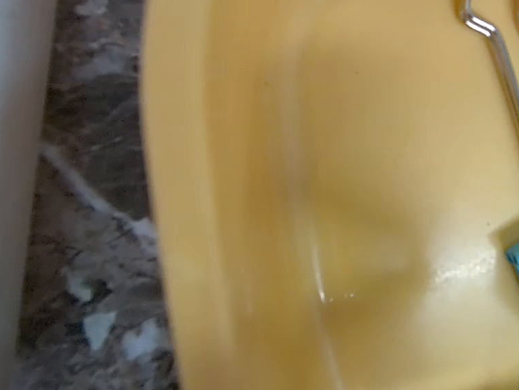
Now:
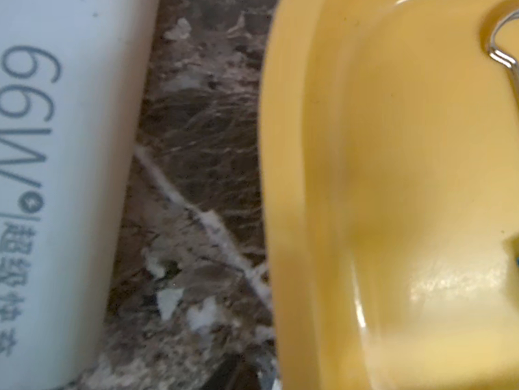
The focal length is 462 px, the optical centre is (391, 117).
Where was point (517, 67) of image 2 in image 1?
[497, 36]
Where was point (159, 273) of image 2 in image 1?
[85, 295]
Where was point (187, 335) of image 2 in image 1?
[124, 365]
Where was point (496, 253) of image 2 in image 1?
[482, 247]
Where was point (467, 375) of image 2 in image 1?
[453, 386]
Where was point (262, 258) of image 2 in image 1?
hidden
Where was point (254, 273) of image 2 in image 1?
hidden
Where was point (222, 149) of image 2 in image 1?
hidden
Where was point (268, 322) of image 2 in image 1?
hidden
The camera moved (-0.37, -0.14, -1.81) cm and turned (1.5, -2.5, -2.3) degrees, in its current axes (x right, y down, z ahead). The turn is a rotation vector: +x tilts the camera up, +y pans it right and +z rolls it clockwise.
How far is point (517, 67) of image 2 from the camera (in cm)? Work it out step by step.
Same point in image 1: (497, 36)
Lens distortion: small, but non-square pixels can throw off triangulation
Estimated depth ≈ 13.6 cm
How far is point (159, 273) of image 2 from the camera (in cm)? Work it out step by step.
Same point in image 1: (85, 295)
Lens distortion: small, but non-square pixels can throw off triangulation
Estimated depth ≈ 12.2 cm
